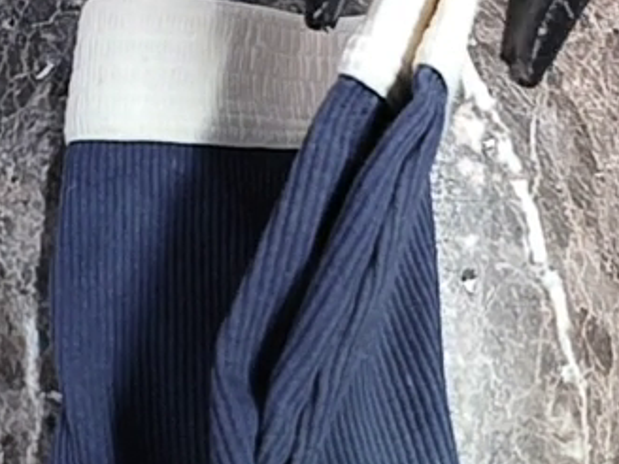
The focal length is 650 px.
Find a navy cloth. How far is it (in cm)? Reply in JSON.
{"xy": [248, 344], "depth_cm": 9.9}
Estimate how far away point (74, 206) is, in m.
0.142
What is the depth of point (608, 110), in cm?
18.4
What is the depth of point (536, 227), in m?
0.168
